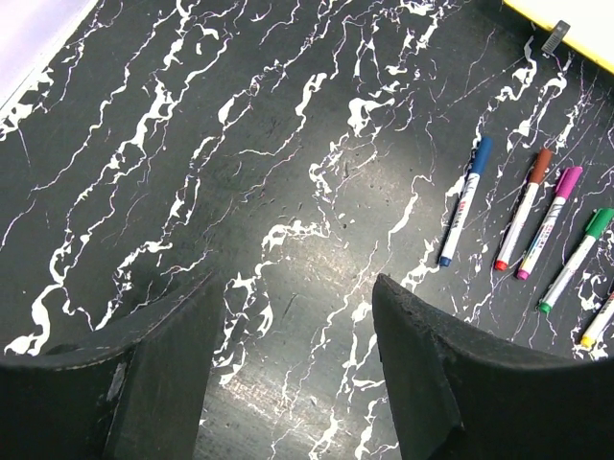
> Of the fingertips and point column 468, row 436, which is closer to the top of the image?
the fingertips
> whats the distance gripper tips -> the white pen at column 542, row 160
about 36.8 centimetres
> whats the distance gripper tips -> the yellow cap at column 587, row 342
about 39.3 centimetres
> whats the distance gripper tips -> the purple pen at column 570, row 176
about 39.1 centimetres
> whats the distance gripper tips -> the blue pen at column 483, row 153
about 31.5 centimetres
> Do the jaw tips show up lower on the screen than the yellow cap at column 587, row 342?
no
